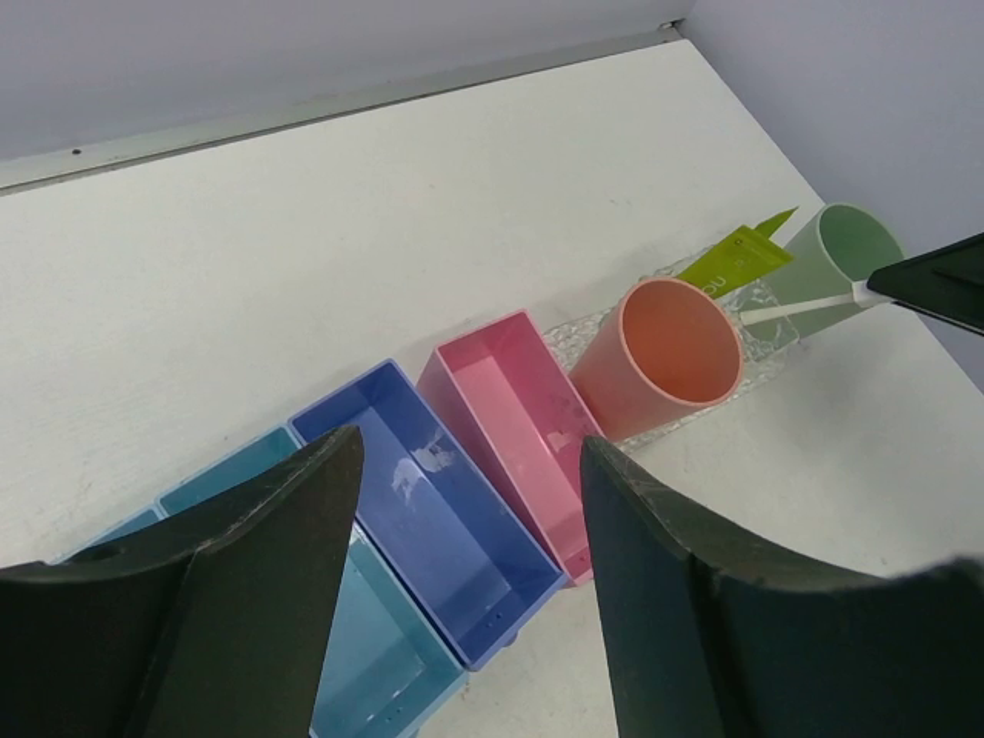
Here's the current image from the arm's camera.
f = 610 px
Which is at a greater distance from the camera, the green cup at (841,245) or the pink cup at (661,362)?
the green cup

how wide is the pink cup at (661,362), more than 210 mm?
no

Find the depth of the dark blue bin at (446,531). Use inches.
~15.9 in

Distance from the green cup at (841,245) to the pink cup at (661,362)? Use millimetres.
~214 mm

